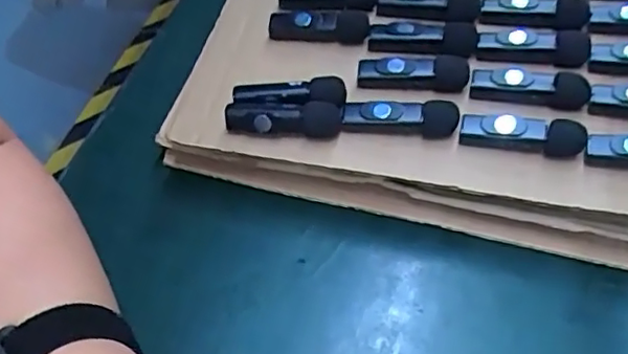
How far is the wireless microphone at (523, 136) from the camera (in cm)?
33.7
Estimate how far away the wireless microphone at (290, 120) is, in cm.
35.5
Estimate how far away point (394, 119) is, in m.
0.342
